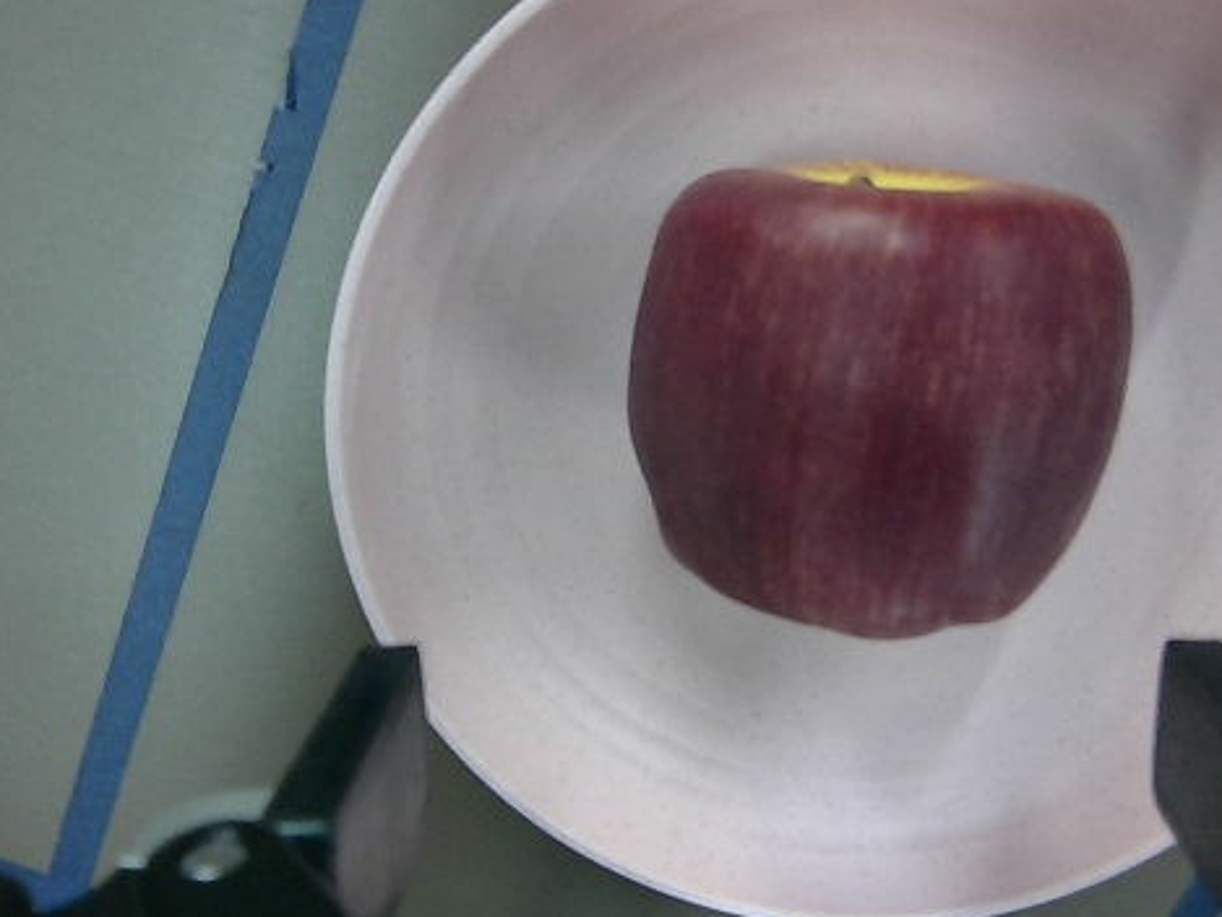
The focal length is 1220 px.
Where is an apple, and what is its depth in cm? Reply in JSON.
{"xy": [881, 352], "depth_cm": 15.7}
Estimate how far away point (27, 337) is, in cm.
24.4
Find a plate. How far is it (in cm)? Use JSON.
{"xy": [913, 14], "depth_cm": 21.1}
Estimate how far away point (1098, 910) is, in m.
0.274
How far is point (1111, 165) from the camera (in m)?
0.222
